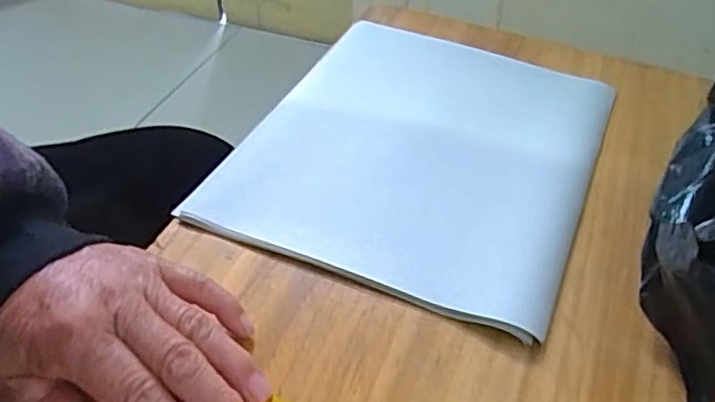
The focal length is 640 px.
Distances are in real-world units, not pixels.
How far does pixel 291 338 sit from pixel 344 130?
16.6 cm

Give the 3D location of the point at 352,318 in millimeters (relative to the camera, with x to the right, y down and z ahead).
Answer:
(-2, 61, 338)

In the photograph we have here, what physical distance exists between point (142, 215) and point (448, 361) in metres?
0.207

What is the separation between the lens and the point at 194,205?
1.284ft

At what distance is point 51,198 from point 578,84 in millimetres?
365

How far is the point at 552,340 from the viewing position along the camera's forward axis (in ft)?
1.075

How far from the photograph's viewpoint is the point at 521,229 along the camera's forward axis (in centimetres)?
37.7

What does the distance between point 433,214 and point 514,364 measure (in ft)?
0.348

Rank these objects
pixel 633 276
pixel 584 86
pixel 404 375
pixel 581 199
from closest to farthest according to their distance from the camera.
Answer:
pixel 404 375 < pixel 633 276 < pixel 581 199 < pixel 584 86

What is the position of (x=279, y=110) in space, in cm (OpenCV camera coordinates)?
(-5.4, -6.5, 45.8)

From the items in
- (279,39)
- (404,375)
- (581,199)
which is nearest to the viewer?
(404,375)

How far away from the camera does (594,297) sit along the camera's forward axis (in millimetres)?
346

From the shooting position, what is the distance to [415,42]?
524mm

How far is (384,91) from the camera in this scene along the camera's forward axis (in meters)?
0.475

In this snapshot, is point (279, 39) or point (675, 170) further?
point (279, 39)

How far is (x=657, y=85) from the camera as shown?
0.482 meters

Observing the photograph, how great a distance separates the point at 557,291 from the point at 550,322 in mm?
21

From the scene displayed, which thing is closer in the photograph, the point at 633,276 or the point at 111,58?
the point at 633,276

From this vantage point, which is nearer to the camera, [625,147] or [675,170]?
[675,170]

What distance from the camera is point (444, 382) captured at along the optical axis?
0.312m

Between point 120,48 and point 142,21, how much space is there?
3.07 inches

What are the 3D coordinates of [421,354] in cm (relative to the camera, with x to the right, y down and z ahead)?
(3.2, 7.6, 32.4)

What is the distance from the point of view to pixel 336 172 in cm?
41.5
